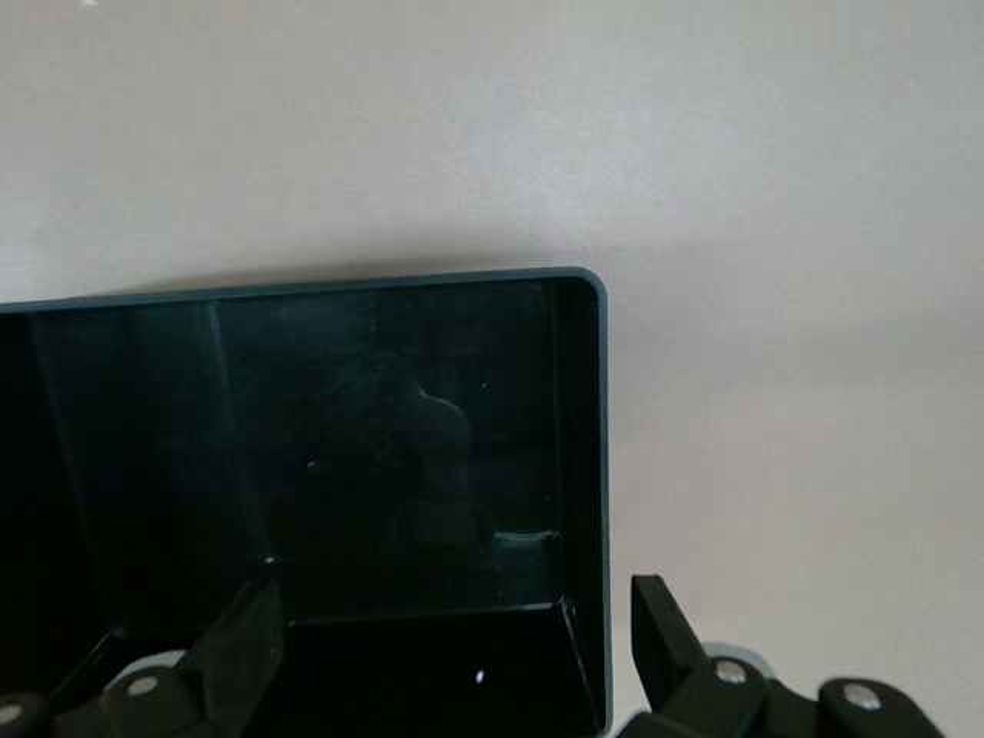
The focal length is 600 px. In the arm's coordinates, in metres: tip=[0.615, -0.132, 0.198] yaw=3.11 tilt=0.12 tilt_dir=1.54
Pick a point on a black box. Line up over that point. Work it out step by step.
Black box: at (595, 460)
Spot straight below the gripper: (474, 390)
Error right in the picture ≈ 0.060 m
Error up in the picture ≈ -0.014 m
Picture right, in the arm's axes = (cos(yaw), sin(yaw)) = (cos(3.11), sin(3.11)) = (-1.000, 0.032)
Picture up, in the arm's axes = (-sin(yaw), cos(yaw)) = (-0.032, -1.000)
Move = error right × picture right + error up × picture up = 0.060 × (-1.000, 0.032) + (-0.014) × (-0.032, -1.000) = (-0.060, 0.016) m
Target = tip + move = (0.615, -0.132) + (-0.060, 0.016) = (0.555, -0.116) m
Distance to move = √((-0.060)² + 0.016²) = 0.062 m
Lined up before the move (within 0.02 m)? 0.062 ≥ 0.02, so no
